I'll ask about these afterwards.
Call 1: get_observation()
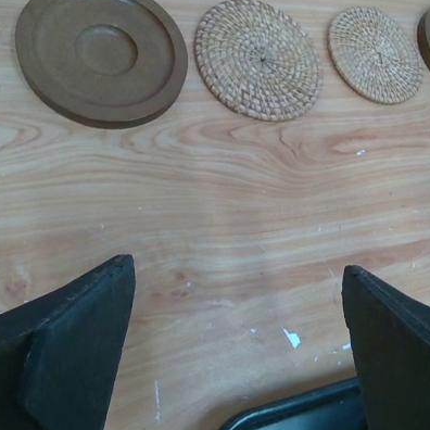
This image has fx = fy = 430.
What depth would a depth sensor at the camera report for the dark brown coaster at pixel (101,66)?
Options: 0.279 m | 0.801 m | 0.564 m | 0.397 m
0.279 m
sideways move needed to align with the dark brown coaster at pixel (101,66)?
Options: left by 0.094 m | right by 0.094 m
left by 0.094 m
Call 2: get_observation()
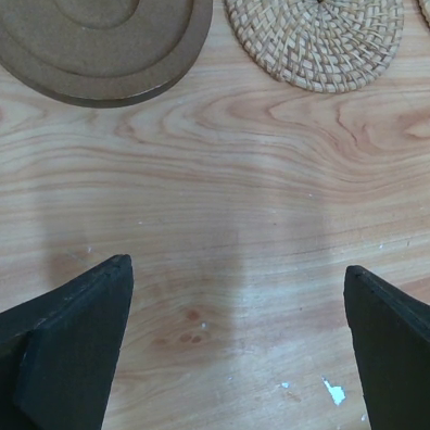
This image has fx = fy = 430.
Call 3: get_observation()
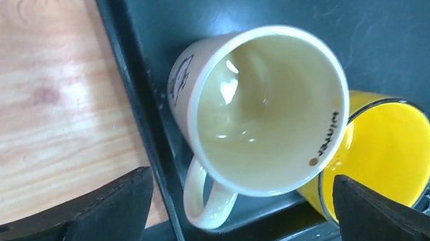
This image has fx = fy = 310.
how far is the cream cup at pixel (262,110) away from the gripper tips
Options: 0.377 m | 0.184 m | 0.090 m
0.090 m
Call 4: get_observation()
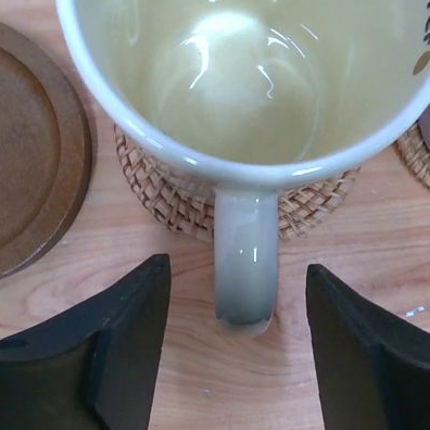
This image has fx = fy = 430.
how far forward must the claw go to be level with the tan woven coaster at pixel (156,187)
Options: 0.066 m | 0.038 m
0.038 m
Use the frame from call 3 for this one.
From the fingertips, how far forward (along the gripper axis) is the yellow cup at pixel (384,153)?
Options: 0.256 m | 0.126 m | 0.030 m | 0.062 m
0.062 m
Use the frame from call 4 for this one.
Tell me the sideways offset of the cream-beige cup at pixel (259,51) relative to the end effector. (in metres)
right by 0.007 m
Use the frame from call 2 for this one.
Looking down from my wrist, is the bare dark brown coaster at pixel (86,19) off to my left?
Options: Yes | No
Yes
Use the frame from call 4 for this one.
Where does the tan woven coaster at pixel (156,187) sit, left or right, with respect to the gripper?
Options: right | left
left
